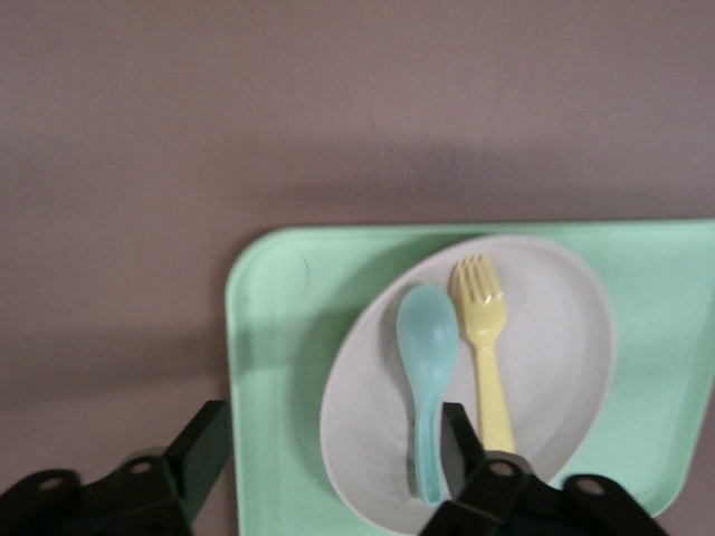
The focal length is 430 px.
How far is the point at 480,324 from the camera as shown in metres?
0.25

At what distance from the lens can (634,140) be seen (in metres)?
0.28

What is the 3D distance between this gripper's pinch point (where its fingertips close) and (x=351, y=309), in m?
0.09

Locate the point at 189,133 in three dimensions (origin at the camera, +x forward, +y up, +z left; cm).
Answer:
(19.4, 6.3, 7.7)

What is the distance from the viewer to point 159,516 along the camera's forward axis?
8.6cm

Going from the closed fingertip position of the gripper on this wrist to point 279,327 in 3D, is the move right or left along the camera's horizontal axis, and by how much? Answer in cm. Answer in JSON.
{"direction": "left", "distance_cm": 3.2}

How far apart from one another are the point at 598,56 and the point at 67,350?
325 mm

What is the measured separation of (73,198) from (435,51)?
185 millimetres

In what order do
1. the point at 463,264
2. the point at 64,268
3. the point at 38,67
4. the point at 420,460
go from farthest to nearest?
the point at 420,460 > the point at 463,264 > the point at 64,268 > the point at 38,67

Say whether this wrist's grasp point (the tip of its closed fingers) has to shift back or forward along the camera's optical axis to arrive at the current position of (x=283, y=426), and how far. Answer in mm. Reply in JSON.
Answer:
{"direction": "forward", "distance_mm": 80}

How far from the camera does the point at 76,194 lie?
186 mm

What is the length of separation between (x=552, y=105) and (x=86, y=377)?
0.29 m

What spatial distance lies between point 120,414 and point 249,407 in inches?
2.50

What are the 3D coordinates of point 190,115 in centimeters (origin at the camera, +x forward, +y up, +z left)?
(19.2, 7.0, 7.6)

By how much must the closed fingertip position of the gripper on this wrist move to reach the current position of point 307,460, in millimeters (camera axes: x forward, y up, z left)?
(92, -49, 21)

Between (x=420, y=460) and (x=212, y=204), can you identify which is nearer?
(x=212, y=204)

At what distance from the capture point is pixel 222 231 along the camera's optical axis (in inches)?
8.26

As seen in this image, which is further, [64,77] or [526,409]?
[526,409]

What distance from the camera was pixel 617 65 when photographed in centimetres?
25.7

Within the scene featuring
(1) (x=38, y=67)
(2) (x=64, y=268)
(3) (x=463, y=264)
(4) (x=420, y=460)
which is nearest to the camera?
(1) (x=38, y=67)

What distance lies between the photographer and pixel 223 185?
204mm

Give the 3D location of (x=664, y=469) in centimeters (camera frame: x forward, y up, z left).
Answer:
(34.2, -15.7, -24.1)

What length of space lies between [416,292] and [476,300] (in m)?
0.04

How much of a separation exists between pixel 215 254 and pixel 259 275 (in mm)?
24

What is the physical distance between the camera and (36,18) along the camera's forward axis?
167 mm

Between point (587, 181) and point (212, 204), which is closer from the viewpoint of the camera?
point (212, 204)

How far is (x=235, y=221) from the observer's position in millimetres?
211
